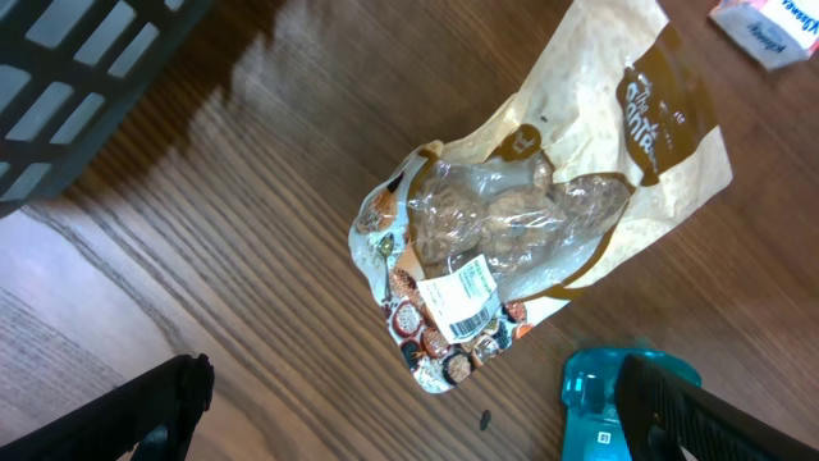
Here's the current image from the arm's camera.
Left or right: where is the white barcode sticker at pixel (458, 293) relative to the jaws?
right
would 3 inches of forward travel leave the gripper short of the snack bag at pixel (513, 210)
yes
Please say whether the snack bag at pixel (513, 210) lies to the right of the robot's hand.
yes
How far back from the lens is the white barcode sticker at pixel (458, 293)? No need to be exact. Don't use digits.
nine inches
